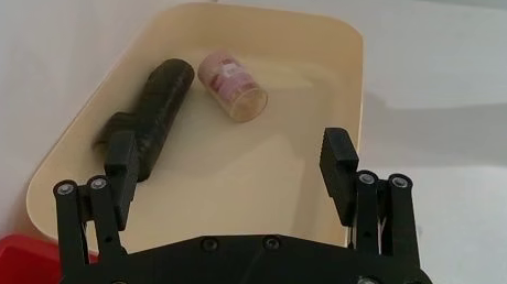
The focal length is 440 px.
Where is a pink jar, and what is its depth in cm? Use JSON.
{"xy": [233, 85], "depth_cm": 47.6}
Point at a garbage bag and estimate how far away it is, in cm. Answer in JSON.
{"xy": [153, 110], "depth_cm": 43.9}
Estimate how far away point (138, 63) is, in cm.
48.8
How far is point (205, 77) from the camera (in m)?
0.507
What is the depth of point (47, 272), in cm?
29.8
